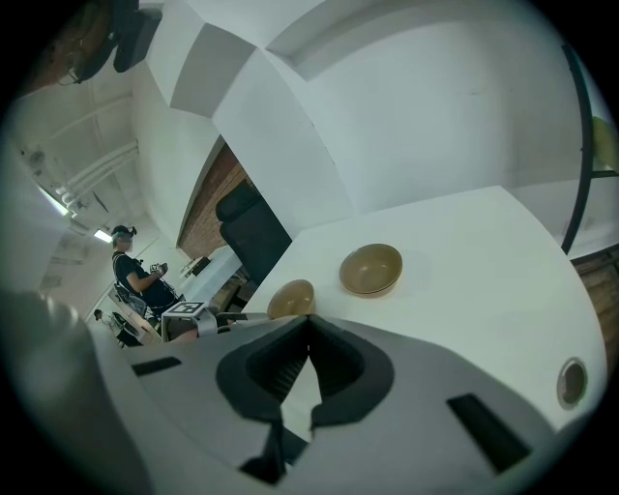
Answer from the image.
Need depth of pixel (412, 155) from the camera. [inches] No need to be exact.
13 inches

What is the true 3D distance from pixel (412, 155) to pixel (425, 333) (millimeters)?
441 millimeters

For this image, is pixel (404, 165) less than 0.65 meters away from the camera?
yes

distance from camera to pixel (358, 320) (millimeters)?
234 millimeters

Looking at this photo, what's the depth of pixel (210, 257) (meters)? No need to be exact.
1.65 meters

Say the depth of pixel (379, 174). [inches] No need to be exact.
16 inches

